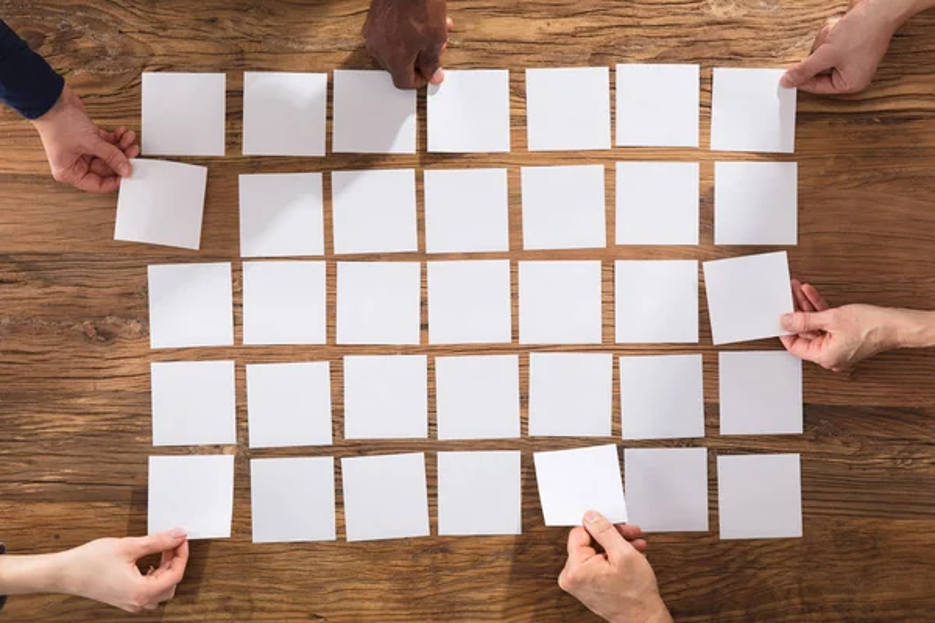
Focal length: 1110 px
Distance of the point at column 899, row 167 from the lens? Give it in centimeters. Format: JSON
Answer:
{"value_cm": 118.0}
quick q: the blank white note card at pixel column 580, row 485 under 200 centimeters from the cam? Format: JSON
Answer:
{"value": true}
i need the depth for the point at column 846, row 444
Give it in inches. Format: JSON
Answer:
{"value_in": 46.4}
